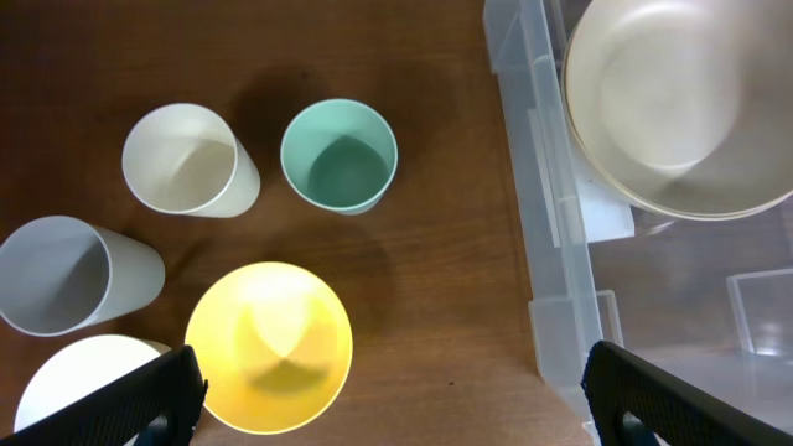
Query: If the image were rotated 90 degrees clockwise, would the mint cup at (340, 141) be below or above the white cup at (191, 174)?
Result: below
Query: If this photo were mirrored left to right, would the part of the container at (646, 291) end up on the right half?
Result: no
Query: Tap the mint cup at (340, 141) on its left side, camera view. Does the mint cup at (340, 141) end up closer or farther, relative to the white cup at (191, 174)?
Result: farther
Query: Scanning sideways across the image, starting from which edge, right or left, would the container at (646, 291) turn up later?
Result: left
